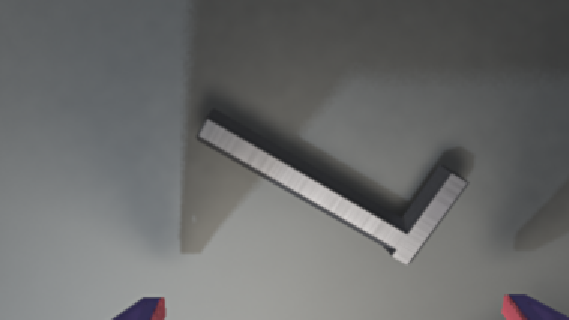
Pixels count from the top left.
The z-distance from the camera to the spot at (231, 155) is 132 millimetres.
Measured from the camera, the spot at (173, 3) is 131 millimetres away.
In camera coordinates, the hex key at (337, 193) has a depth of 134 millimetres.
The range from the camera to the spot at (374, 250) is 146 millimetres.
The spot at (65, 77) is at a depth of 135 millimetres.
